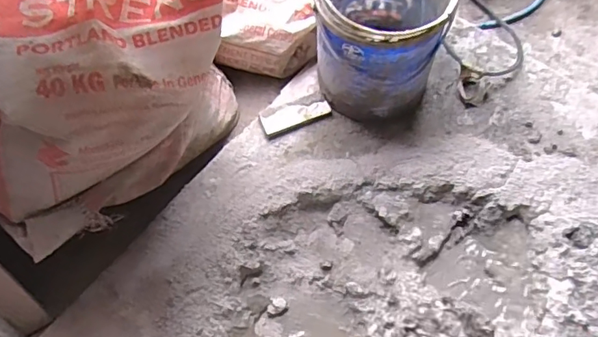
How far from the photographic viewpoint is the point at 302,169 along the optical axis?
72.0 centimetres

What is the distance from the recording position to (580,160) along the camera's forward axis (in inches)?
28.50

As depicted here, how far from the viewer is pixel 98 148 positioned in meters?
0.546

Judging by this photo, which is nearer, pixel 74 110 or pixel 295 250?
pixel 74 110

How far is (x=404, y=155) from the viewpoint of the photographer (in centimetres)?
71.1

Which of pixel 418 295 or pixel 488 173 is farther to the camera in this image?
pixel 488 173

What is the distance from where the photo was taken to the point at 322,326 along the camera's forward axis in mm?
648

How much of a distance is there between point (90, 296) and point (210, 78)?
34.0cm

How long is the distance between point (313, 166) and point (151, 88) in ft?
0.875

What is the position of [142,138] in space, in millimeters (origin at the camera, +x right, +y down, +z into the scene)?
(-173, -33, 569)

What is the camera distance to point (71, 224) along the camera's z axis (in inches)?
23.60

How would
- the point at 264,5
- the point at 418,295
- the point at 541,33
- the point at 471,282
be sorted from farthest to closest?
the point at 541,33 → the point at 264,5 → the point at 471,282 → the point at 418,295

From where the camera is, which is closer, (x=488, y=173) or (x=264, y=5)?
(x=488, y=173)

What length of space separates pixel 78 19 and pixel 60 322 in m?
0.399

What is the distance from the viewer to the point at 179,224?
2.326ft

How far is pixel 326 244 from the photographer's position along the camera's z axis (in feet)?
2.260

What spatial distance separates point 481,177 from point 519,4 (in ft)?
1.251

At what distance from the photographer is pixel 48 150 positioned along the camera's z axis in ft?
1.737

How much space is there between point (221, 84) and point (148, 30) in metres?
0.276

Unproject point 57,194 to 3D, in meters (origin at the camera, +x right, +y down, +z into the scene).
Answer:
(-0.274, 0.030, 0.586)

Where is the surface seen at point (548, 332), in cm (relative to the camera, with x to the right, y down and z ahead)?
(29.2, 19.2, 60.8)

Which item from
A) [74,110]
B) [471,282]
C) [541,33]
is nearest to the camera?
[74,110]

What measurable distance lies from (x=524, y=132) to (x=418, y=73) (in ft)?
0.654
